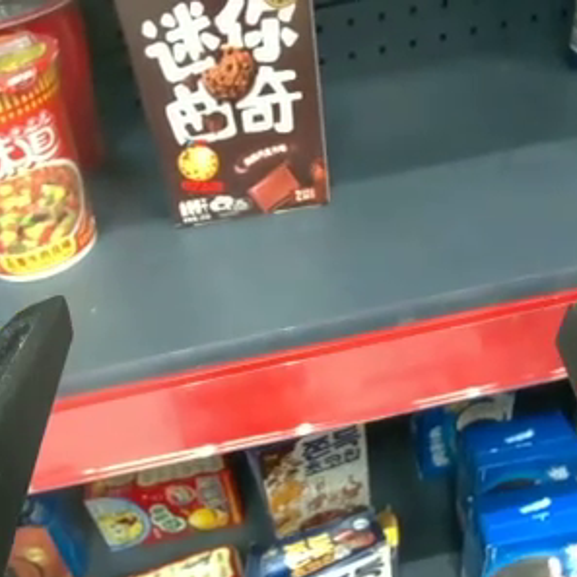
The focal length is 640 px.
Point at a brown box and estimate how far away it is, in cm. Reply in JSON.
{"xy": [222, 51], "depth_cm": 30.2}
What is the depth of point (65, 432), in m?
0.283
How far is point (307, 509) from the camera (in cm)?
61.9
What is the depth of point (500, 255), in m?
0.308
